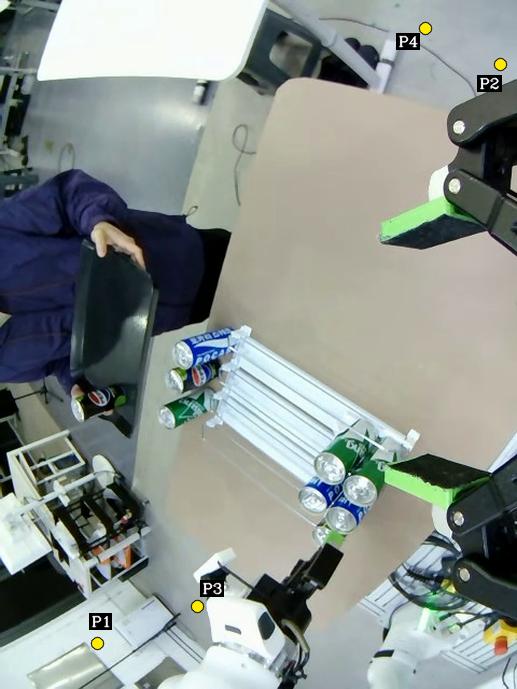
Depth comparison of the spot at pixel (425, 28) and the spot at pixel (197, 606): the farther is the spot at pixel (197, 606).
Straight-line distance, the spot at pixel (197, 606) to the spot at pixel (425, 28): 161.2 inches.
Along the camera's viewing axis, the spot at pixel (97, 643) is 111.3 inches out.
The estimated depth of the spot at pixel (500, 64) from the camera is 35.6 inches.
